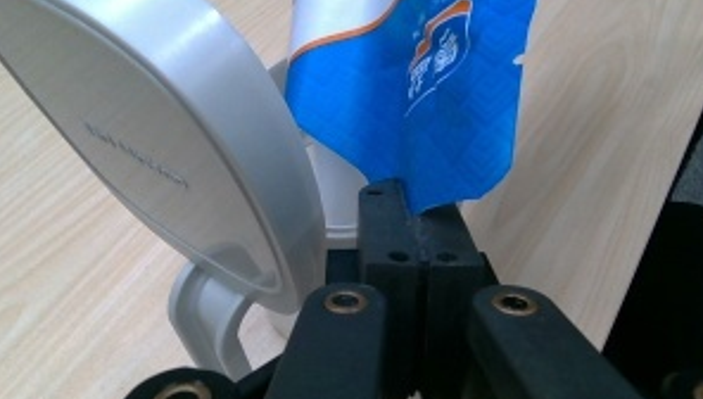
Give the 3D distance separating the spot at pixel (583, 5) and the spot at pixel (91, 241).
Approximately 14 in.
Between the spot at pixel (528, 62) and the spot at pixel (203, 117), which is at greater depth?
The spot at pixel (528, 62).
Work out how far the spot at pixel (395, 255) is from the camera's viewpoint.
Approximately 4 in.
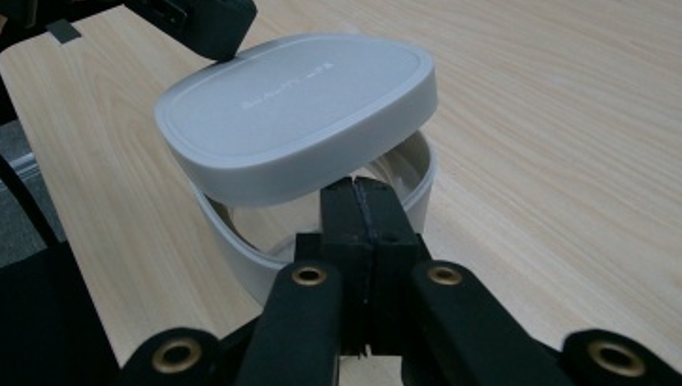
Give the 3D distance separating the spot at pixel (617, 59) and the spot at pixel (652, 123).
Approximately 3 in.
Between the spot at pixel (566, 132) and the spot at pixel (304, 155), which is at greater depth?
The spot at pixel (566, 132).
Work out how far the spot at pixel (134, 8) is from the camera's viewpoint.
Approximately 5 in.
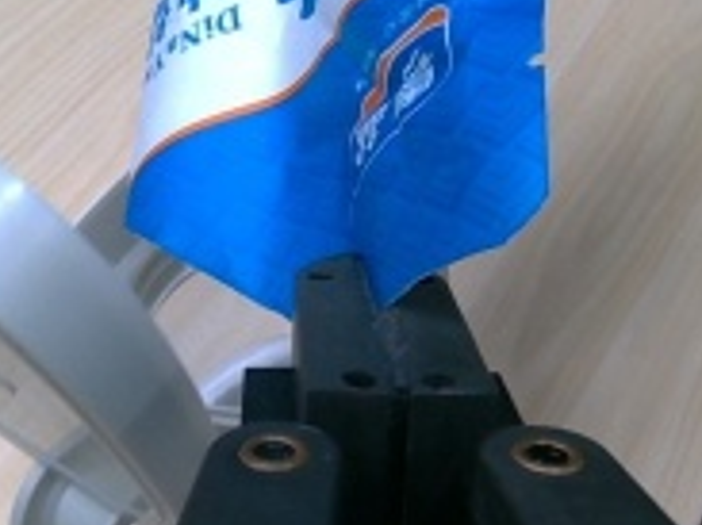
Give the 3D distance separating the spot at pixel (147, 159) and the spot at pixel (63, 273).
Approximately 3 in.
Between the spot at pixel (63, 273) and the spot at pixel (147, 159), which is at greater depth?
The spot at pixel (147, 159).
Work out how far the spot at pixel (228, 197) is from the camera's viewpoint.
Approximately 6 in.
